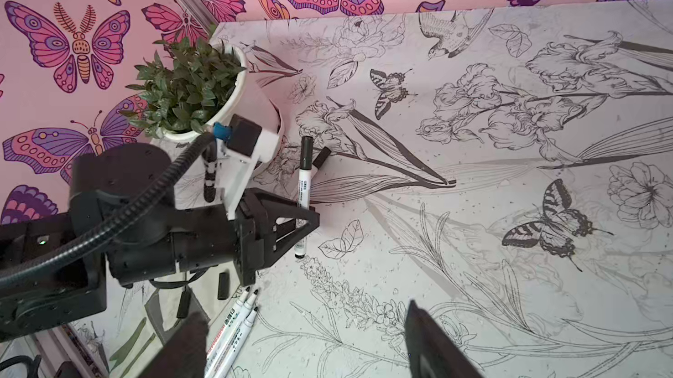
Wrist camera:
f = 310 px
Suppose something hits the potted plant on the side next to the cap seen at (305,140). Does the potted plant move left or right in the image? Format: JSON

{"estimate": "left"}

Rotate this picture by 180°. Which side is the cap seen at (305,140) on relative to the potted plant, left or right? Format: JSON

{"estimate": "left"}

